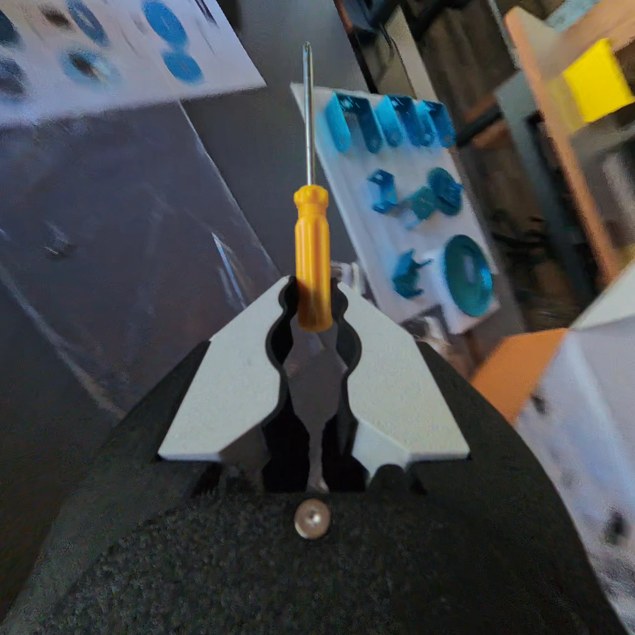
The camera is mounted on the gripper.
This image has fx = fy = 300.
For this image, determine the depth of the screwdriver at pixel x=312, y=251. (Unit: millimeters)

That's 137 mm.

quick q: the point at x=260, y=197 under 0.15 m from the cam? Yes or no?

No

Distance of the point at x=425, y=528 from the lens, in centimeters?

The camera is 4.9 cm from the point at x=425, y=528.

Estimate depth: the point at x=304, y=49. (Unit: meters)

Looks like 0.164 m.

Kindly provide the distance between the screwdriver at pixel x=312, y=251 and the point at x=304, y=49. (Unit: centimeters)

About 12.2 cm apart.

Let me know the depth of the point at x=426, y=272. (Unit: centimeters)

I'd estimate 39.8 cm.

